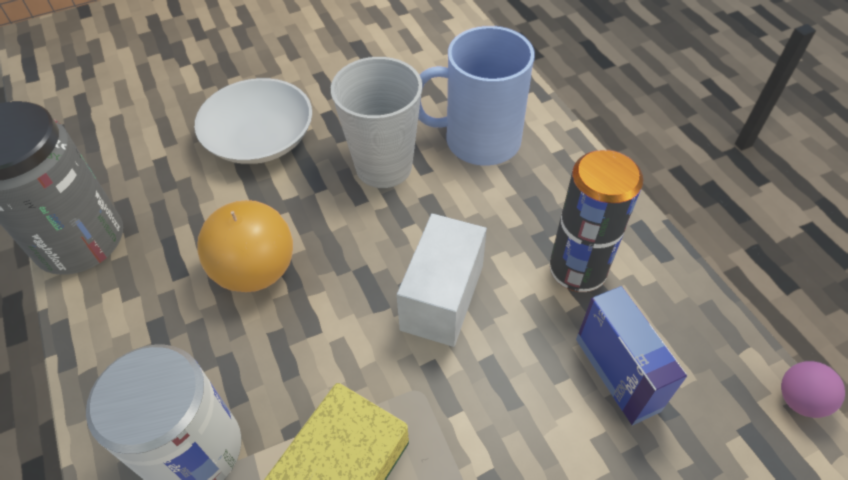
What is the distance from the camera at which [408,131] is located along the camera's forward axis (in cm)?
60.6

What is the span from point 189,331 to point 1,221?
17.6cm

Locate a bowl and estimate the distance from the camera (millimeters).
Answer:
[253,120], 719 millimeters

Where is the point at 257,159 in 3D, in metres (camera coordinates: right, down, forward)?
(-0.165, -0.080, 0.650)

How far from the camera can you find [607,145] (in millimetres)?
1958

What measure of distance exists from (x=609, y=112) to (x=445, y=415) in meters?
1.707

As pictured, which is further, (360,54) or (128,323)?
(360,54)

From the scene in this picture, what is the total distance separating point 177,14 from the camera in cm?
84.2

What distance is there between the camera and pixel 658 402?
49.1 cm

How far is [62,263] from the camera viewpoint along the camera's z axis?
58.7cm

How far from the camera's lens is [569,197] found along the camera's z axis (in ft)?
1.680

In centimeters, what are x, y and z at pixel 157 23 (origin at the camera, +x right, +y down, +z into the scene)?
(-33.9, -27.5, 83.2)

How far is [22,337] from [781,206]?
2.014m

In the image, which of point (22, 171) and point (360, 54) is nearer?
point (22, 171)

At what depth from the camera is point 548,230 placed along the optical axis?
630 mm

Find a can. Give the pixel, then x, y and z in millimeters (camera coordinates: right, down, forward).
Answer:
(594,218), at (130, -16, 500)

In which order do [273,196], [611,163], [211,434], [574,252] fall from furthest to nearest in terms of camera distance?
[273,196] → [574,252] → [611,163] → [211,434]

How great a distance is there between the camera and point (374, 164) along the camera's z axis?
0.630 meters

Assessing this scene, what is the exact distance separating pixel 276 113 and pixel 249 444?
1.206ft
